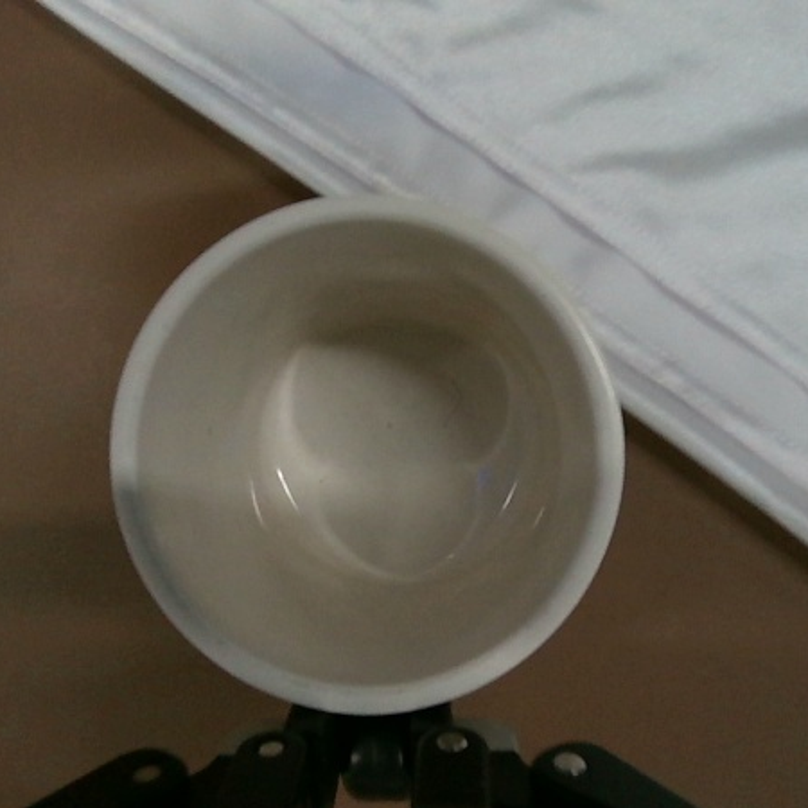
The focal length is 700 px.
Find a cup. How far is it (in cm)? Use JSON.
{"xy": [370, 430], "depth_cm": 19.7}
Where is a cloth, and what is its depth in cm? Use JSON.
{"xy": [753, 180], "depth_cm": 22.4}
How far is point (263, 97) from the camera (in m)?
0.224
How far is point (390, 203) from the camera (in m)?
0.125
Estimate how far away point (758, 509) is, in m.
0.223
